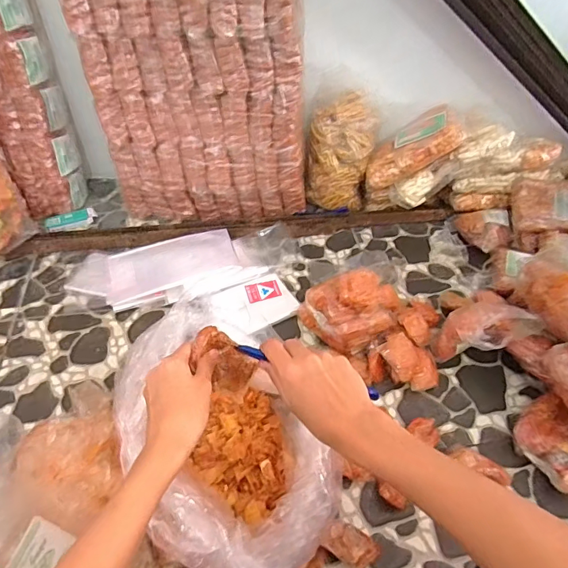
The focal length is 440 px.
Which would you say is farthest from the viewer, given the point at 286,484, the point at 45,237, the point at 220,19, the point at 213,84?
the point at 45,237

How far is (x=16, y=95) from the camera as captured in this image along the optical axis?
90.8 cm

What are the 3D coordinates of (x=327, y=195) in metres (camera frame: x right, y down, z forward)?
(0.112, -0.227, 1.116)

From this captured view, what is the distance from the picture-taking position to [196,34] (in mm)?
832

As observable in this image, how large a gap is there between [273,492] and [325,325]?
323mm

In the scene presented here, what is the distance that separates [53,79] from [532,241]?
116.0cm

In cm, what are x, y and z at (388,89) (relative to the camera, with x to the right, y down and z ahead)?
(26.0, -48.3, 108.1)

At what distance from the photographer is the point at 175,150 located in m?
1.00

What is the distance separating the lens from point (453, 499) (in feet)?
1.03

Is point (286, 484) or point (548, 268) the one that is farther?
point (548, 268)

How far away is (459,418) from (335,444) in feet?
1.75

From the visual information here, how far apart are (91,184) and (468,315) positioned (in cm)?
103.5

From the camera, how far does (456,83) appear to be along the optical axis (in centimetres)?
104.2

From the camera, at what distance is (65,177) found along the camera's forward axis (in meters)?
1.07

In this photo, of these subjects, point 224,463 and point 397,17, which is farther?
point 397,17

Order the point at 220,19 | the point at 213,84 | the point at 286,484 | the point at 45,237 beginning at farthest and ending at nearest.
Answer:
1. the point at 45,237
2. the point at 213,84
3. the point at 220,19
4. the point at 286,484

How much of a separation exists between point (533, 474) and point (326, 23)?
0.99 metres

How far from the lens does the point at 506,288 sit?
97.1cm

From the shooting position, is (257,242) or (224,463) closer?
(224,463)

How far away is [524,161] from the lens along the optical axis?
40.03 inches

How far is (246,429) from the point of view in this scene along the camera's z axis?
0.71 m

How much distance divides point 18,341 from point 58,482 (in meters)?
0.41

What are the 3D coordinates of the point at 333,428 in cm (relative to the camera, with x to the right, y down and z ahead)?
(4.2, 12.1, 37.0)
